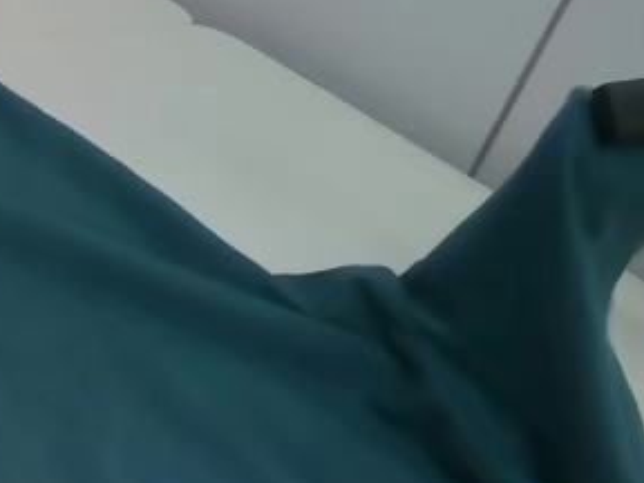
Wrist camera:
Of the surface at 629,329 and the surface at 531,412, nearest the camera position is the surface at 531,412.
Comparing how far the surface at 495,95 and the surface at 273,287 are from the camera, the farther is the surface at 495,95.
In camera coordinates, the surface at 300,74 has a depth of 91 cm.
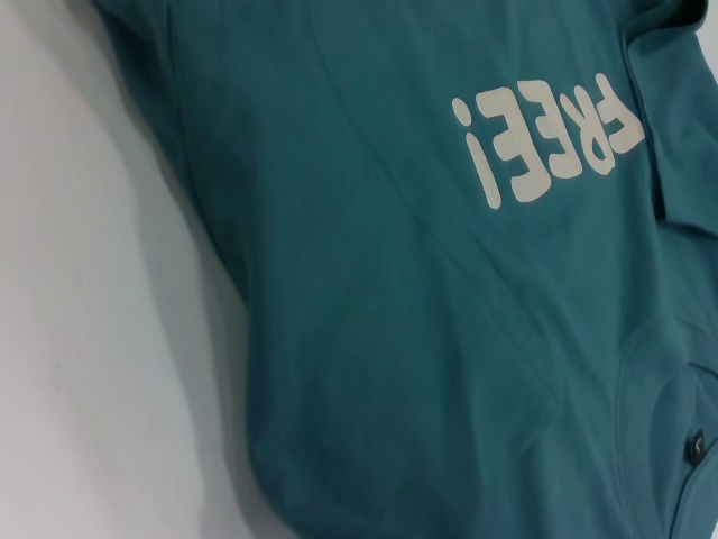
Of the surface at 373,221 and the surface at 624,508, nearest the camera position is the surface at 373,221.
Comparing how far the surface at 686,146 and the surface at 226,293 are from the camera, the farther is the surface at 686,146.
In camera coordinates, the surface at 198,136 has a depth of 19 cm.
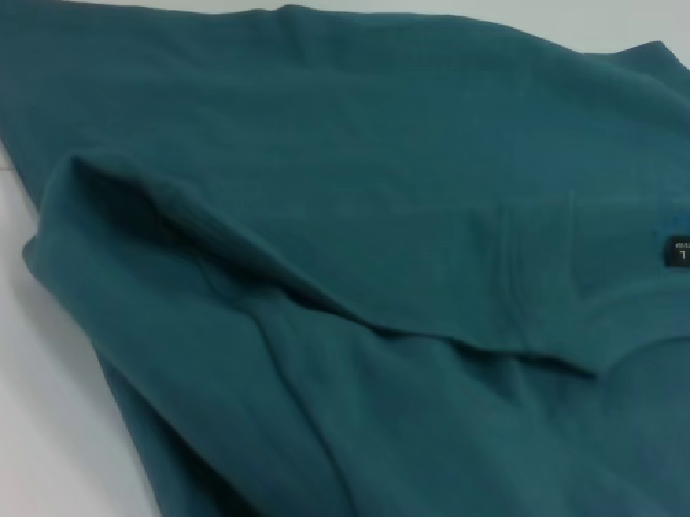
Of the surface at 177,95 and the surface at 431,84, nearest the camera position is the surface at 177,95.
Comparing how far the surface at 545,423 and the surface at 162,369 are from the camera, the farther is the surface at 545,423.
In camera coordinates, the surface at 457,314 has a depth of 33 cm.
